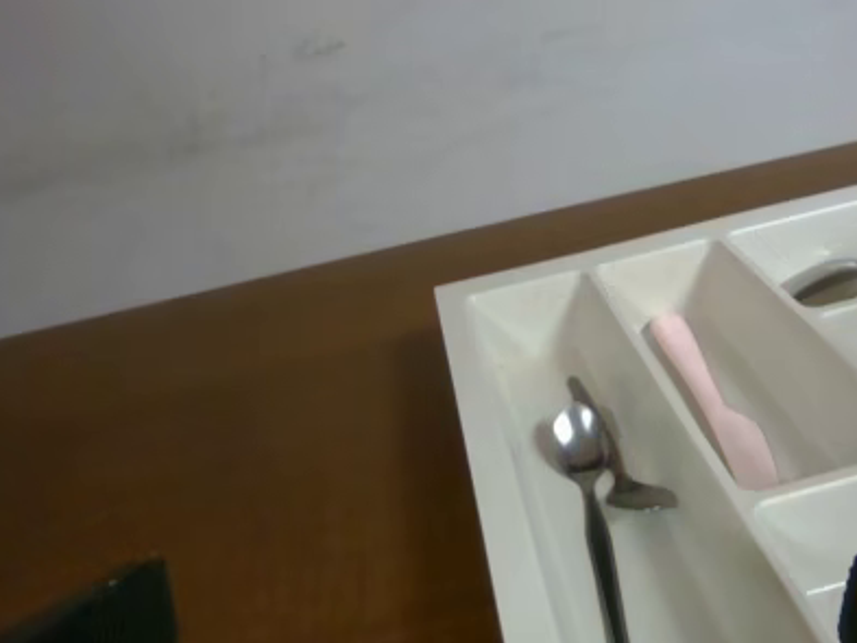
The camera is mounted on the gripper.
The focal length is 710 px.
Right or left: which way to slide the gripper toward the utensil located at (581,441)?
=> right
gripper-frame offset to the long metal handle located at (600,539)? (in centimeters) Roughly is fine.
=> 4 centimeters right; 14 centimeters down; 17 centimeters forward
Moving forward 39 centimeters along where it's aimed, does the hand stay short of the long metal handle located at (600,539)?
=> no
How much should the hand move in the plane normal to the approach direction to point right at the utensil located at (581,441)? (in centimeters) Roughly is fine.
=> 3 centimeters right; 12 centimeters down
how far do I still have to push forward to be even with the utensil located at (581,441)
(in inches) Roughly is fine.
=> 9 inches
